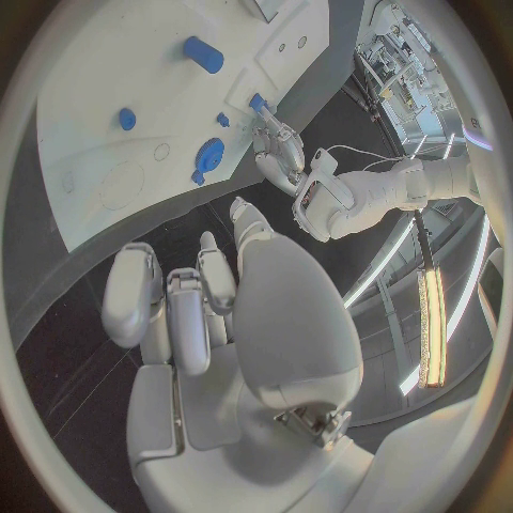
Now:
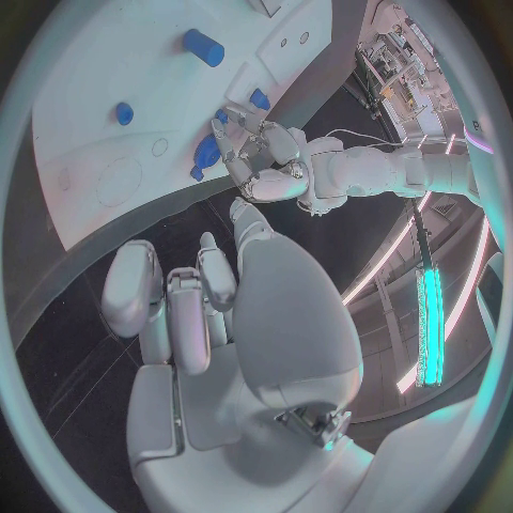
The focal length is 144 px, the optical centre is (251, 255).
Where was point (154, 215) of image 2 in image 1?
[156, 218]
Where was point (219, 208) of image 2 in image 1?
[220, 213]
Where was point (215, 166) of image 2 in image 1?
[216, 170]
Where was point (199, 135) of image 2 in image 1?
[200, 140]
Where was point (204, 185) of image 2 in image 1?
[205, 189]
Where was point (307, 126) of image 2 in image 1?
[306, 129]
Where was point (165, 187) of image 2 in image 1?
[166, 191]
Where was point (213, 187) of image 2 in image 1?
[214, 191]
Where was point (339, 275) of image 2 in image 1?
[340, 277]
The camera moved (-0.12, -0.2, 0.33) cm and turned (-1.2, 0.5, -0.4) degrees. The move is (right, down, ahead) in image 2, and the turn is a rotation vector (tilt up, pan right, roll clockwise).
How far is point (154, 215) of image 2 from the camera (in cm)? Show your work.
Match in image 1: (156, 218)
Lens distortion: too large to triangulate
Depth ~ 24.5 cm
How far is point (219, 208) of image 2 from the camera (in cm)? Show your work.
Match in image 1: (220, 213)
Lens distortion: too large to triangulate
Depth ~ 93.5 cm
